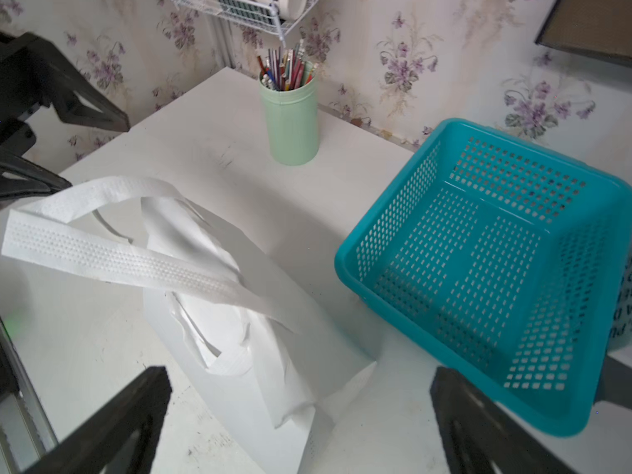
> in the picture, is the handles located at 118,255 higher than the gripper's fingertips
yes
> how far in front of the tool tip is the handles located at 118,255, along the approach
2.8 inches
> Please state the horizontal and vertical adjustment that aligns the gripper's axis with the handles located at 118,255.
left 4.0 inches; up 0.0 inches
